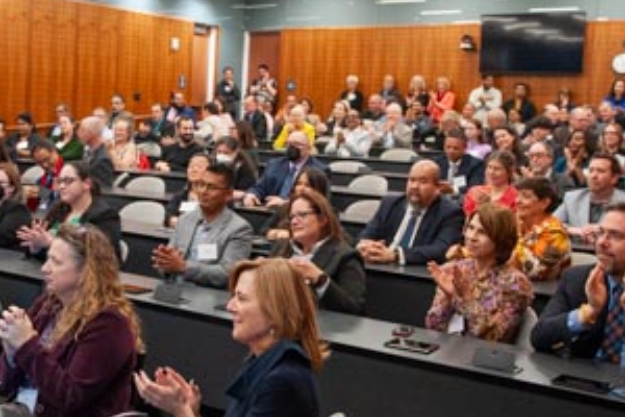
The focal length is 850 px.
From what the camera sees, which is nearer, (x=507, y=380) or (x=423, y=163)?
(x=507, y=380)

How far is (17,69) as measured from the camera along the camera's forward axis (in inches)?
525

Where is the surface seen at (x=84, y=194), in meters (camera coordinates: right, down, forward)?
(-1.30, -0.08, 4.74)

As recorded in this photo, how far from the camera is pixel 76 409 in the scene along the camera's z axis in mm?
2554

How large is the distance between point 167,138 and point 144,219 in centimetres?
647

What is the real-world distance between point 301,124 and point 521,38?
6842 mm

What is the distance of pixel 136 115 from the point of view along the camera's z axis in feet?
52.6

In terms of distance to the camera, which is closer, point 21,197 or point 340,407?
point 340,407

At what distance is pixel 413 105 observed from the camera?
14.0 meters

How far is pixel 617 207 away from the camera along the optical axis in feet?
10.6

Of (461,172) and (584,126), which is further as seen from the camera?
(584,126)

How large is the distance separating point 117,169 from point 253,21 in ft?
33.9

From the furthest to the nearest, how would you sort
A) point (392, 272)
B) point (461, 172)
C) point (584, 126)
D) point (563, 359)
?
1. point (584, 126)
2. point (461, 172)
3. point (392, 272)
4. point (563, 359)

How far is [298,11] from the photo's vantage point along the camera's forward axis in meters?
18.1

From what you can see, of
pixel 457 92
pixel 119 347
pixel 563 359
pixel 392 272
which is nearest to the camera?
pixel 119 347

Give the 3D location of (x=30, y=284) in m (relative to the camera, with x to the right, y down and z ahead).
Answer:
(-1.43, 0.38, 4.22)

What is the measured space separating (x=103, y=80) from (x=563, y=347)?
42.2 ft

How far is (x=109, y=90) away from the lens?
1514 centimetres

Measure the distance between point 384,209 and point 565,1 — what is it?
11.4 meters

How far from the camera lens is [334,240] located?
4094mm

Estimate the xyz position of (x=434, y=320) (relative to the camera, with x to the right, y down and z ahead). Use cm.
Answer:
(51, 47, 373)

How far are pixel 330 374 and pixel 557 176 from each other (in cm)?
482

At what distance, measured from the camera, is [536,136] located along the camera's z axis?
8.13 meters
